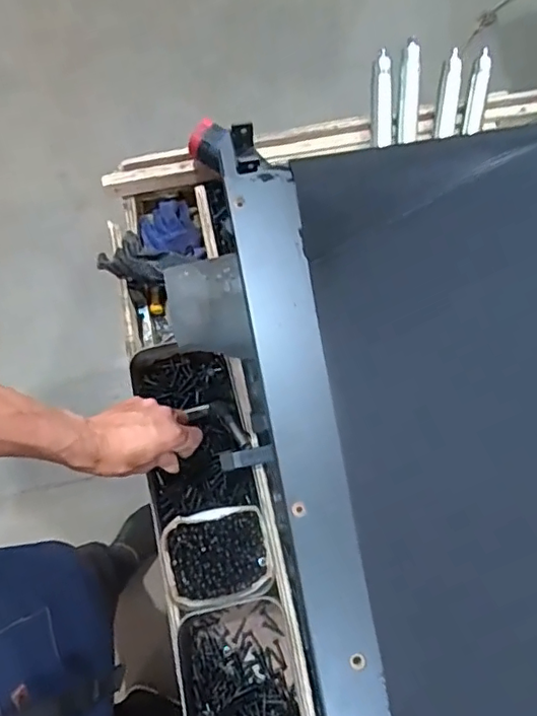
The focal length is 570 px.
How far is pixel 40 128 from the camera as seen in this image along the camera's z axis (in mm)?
1579

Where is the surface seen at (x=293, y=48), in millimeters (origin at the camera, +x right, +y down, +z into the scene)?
(73, -889, 1620)

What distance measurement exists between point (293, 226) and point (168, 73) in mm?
1369

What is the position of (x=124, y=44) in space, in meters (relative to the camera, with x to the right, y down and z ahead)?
(-0.392, -0.855, 1.542)

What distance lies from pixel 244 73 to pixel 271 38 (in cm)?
12.3

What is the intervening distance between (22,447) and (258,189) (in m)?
0.30

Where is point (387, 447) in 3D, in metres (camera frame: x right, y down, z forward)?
(0.124, 0.094, 0.595)

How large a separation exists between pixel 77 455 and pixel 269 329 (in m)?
0.23

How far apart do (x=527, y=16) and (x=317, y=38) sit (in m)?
0.62

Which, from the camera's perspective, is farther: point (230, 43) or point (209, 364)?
point (230, 43)

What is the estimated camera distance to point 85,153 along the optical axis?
1.58 m

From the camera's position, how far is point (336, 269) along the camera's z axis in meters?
0.53

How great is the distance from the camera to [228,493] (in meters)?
0.70

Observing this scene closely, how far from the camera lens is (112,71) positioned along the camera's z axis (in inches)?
61.82

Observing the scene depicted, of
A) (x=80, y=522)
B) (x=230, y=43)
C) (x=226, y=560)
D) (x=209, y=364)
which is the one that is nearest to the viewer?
(x=226, y=560)

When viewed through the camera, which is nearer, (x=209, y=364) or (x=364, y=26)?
(x=209, y=364)

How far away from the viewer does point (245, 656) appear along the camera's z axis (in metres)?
0.70

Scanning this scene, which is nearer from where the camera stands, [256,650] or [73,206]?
[256,650]

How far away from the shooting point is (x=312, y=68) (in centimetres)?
166.0

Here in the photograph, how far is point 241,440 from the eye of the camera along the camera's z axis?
2.233ft

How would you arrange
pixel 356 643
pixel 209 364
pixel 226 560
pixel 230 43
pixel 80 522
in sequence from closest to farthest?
pixel 356 643, pixel 226 560, pixel 209 364, pixel 80 522, pixel 230 43

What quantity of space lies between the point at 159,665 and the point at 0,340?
3.396 feet

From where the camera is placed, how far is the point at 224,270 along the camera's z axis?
1.702 feet
